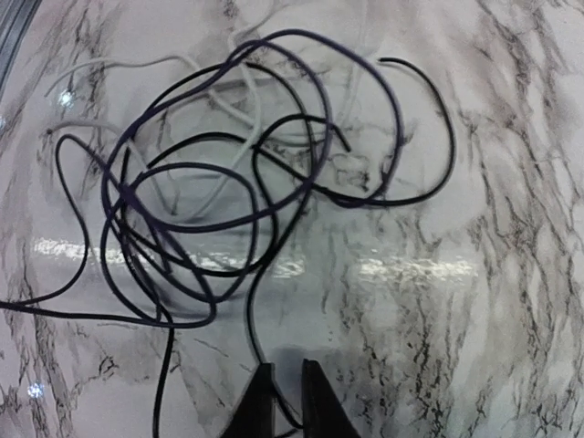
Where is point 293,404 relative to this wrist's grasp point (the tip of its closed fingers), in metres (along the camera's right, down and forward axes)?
(0.002, 0.017, 0.007)

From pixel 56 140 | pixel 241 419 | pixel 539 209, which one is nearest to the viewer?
pixel 241 419

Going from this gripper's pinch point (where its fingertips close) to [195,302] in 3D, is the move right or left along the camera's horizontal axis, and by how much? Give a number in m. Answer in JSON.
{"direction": "left", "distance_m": 0.034}

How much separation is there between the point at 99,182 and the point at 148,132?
32 mm

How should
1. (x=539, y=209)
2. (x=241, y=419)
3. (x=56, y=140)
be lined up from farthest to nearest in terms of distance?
(x=56, y=140)
(x=539, y=209)
(x=241, y=419)

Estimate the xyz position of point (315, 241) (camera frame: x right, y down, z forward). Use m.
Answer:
(0.011, 0.008, 0.107)

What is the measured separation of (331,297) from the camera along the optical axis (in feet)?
0.342

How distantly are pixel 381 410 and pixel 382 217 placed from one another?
0.232 ft

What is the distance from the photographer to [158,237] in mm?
115

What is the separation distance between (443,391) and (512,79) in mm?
131

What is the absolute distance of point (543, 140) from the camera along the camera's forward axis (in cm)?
9.9

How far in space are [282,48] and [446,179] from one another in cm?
8.4

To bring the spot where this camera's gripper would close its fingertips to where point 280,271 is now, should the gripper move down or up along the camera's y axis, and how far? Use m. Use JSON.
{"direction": "up", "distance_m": 0.033}

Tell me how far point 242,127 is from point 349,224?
54 mm

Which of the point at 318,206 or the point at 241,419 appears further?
the point at 318,206

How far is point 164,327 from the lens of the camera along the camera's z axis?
0.364ft

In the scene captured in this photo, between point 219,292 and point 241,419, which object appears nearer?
point 241,419

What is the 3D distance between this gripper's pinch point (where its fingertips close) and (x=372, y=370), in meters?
0.031

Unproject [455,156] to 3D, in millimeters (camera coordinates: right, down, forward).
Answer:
(64, -22, 104)

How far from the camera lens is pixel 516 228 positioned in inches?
3.83

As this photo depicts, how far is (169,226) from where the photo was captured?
0.115 metres

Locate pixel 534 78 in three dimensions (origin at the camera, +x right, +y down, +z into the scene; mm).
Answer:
(114, -63, 102)

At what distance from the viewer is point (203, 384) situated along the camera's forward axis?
0.106 m

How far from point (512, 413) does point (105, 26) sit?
0.910 ft

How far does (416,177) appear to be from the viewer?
0.105 meters

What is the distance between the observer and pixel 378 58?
113 mm
